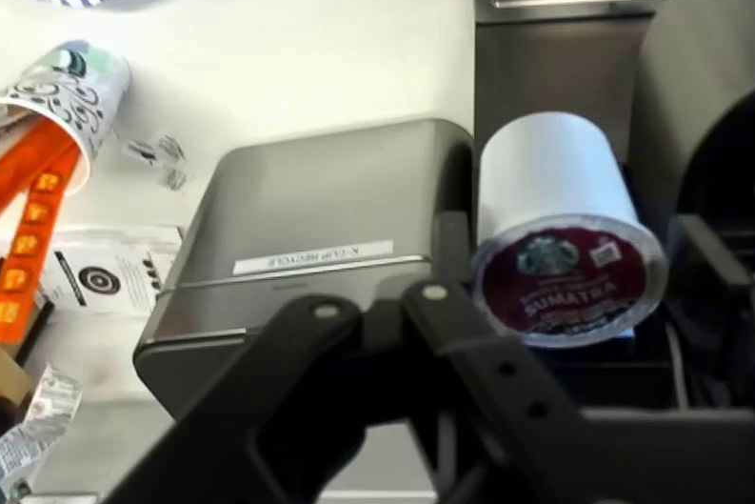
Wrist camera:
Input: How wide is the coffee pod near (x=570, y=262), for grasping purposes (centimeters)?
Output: 3.9 cm
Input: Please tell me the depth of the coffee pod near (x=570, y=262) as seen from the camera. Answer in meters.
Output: 0.164 m
